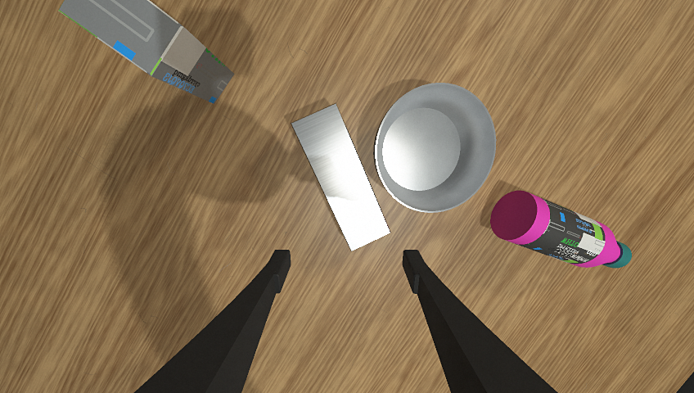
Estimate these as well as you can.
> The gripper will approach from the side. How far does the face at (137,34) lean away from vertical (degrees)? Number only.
90
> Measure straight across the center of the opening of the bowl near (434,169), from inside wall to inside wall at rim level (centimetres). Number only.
10.6
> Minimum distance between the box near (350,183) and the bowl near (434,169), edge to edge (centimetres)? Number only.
0.9
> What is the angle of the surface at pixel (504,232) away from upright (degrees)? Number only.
0
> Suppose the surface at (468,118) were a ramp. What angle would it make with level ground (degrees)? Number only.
61
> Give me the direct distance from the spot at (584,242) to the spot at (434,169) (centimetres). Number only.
15.5
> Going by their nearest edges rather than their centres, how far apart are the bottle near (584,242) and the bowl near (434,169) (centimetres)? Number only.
5.2
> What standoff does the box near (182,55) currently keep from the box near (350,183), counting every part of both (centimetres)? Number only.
6.4
